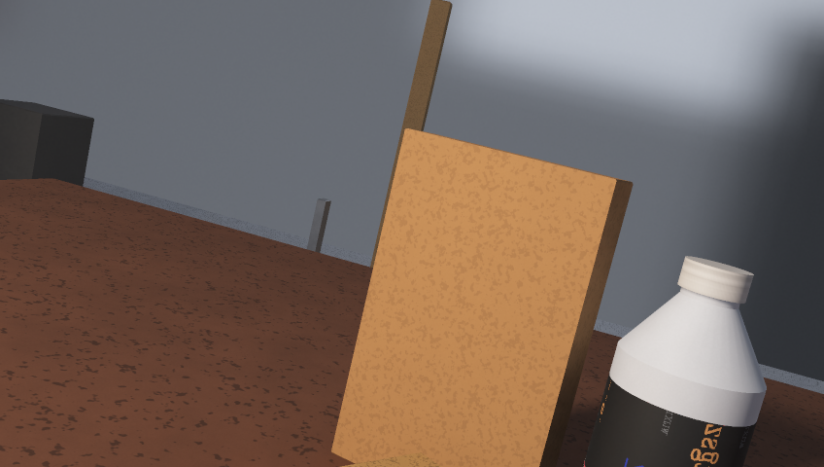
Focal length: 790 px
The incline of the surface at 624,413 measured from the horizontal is 90°.
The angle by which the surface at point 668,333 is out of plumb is 34°.
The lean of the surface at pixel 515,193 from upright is 0°.
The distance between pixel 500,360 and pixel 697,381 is 9.3 centimetres.
